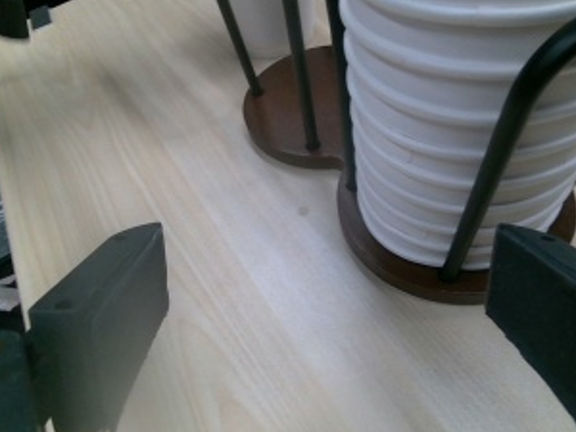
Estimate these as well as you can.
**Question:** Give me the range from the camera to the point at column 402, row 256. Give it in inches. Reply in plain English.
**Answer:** From the viewpoint of this photo, the point at column 402, row 256 is 7.2in away.

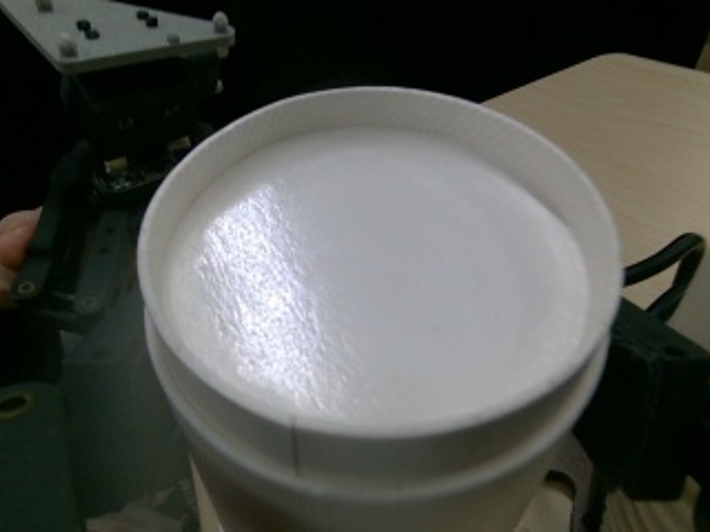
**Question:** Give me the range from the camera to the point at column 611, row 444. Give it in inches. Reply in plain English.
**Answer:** From the viewpoint of this photo, the point at column 611, row 444 is 3.2in away.

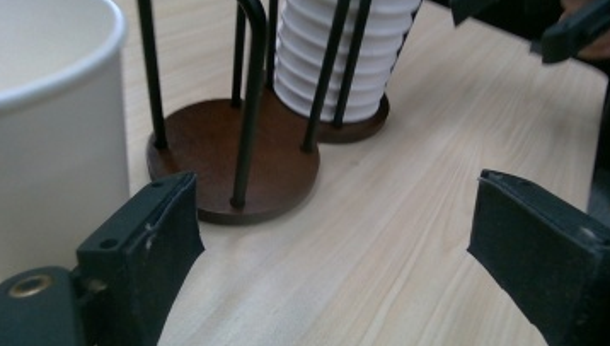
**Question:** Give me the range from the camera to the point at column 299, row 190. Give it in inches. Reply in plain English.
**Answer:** From the viewpoint of this photo, the point at column 299, row 190 is 8.6in away.

